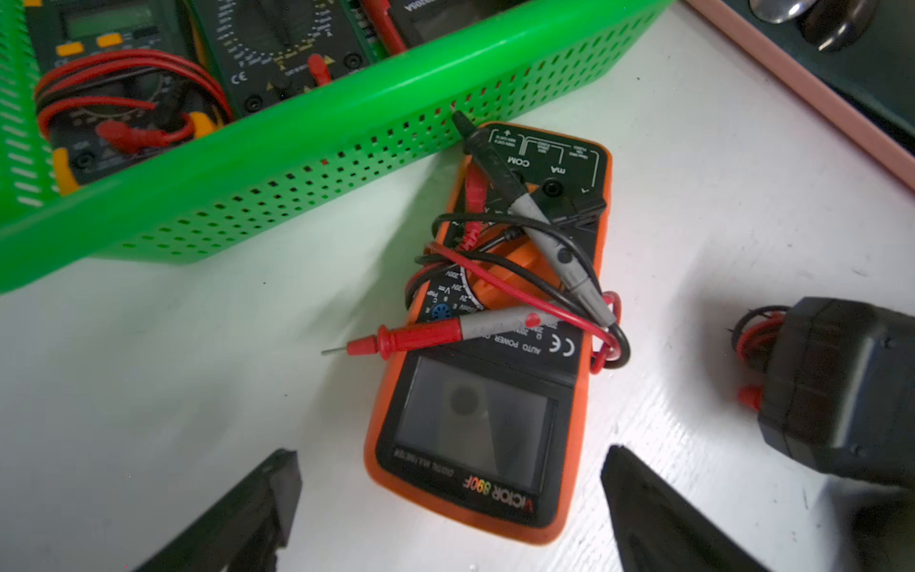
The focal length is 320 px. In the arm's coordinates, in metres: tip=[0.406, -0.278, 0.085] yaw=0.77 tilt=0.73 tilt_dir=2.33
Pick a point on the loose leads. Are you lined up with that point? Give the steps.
Loose leads: pixel (536, 281)
Where the gripper would land if it went straight down: (451, 441)
Error right in the image ≈ 0.032 m
Error up in the image ≈ 0.054 m
Image right, in the arm's axes = (cos(yaw), sin(yaw)) = (cos(0.77), sin(0.77)) = (0.718, 0.696)
Image up, in the arm's axes = (-sin(yaw), cos(yaw)) = (-0.696, 0.718)
Move = error right · image right + error up · image up = 0.032 · (0.718, 0.696) + 0.054 · (-0.696, 0.718) = (-0.015, 0.061) m
Goal = tip + move = (0.406, -0.278) + (-0.015, 0.061) = (0.391, -0.217) m
Length of the move = √((-0.015)² + 0.061²) = 0.063 m
Lined up (within 0.02 m)? 0.063 ≥ 0.02, so no
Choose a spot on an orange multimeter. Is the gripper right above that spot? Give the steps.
Orange multimeter: pixel (487, 375)
Where the gripper would land if it went straight down: (451, 441)
Error right in the image ≈ 0.015 m
Error up in the image ≈ 0.022 m
Image right, in the arm's axes = (cos(yaw), sin(yaw)) = (cos(0.77), sin(0.77)) = (0.718, 0.696)
Image up, in the arm's axes = (-sin(yaw), cos(yaw)) = (-0.696, 0.718)
Move = error right · image right + error up · image up = 0.015 · (0.718, 0.696) + 0.022 · (-0.696, 0.718) = (-0.005, 0.026) m
Goal = tip + move = (0.406, -0.278) + (-0.005, 0.026) = (0.401, -0.252) m
Length of the move = √((-0.005)² + 0.026²) = 0.026 m
Lined up (within 0.02 m)? 0.026 ≥ 0.02, so no
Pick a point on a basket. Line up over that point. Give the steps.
Basket: pixel (307, 124)
Where the gripper would land if it went straight down: (451, 441)
Error right in the image ≈ -0.041 m
Error up in the image ≈ 0.088 m
Image right, in the arm's axes = (cos(yaw), sin(yaw)) = (cos(0.77), sin(0.77)) = (0.718, 0.696)
Image up, in the arm's axes = (-sin(yaw), cos(yaw)) = (-0.696, 0.718)
Move = error right · image right + error up · image up = -0.041 · (0.718, 0.696) + 0.088 · (-0.696, 0.718) = (-0.091, 0.035) m
Goal = tip + move = (0.406, -0.278) + (-0.091, 0.035) = (0.315, -0.243) m
Length of the move = √((-0.091)² + 0.035²) = 0.097 m
Lined up before moving (within 0.02 m)? 0.097 ≥ 0.02, so no
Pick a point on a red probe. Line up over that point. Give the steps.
Red probe: pixel (415, 339)
Where the gripper would land if it went straight down: (451, 441)
Error right in the image ≈ -0.013 m
Error up in the image ≈ 0.035 m
Image right, in the arm's axes = (cos(yaw), sin(yaw)) = (cos(0.77), sin(0.77)) = (0.718, 0.696)
Image up, in the arm's axes = (-sin(yaw), cos(yaw)) = (-0.696, 0.718)
Move = error right · image right + error up · image up = -0.013 · (0.718, 0.696) + 0.035 · (-0.696, 0.718) = (-0.034, 0.016) m
Goal = tip + move = (0.406, -0.278) + (-0.034, 0.016) = (0.372, -0.262) m
Length of the move = √((-0.034)² + 0.016²) = 0.038 m
Lined up before moving (within 0.02 m)? 0.038 ≥ 0.02, so no
